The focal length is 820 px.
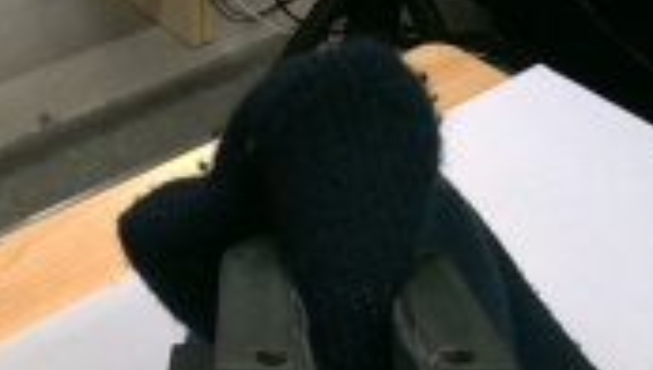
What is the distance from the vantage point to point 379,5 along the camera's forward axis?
1661 mm

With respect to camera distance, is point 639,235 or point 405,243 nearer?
point 405,243

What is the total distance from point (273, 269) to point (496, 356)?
0.029 m

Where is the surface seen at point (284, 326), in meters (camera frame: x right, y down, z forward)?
(-0.004, 0.015, 0.084)

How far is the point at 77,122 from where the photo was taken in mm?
1604

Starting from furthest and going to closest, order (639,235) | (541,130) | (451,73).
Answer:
1. (451,73)
2. (541,130)
3. (639,235)

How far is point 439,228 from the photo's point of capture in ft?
0.354

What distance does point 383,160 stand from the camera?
3.84 inches

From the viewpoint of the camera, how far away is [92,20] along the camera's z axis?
75.61 inches

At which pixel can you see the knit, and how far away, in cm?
[349,179], 9.6 cm

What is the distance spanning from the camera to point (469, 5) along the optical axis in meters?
1.576

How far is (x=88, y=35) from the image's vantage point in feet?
6.100

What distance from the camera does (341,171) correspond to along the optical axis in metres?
0.096

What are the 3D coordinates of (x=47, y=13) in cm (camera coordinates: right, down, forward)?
(-66.9, -41.0, 192.8)

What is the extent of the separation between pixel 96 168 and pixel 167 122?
193 millimetres

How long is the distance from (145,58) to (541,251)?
4.666 ft

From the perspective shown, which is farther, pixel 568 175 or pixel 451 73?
pixel 451 73

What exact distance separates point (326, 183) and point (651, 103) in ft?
3.572
